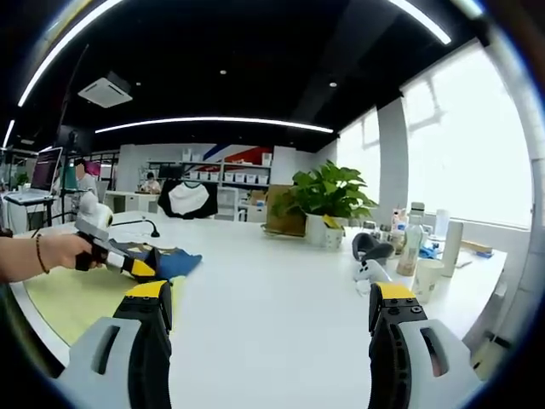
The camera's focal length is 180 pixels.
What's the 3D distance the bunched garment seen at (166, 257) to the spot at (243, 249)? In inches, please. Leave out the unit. 10.6
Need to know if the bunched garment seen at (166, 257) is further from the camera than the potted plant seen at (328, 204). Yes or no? no
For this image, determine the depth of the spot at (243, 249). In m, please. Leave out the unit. 0.601
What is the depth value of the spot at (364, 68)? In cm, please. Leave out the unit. 166.6
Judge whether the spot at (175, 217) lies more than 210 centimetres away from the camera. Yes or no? no
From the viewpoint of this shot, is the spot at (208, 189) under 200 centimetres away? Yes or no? yes
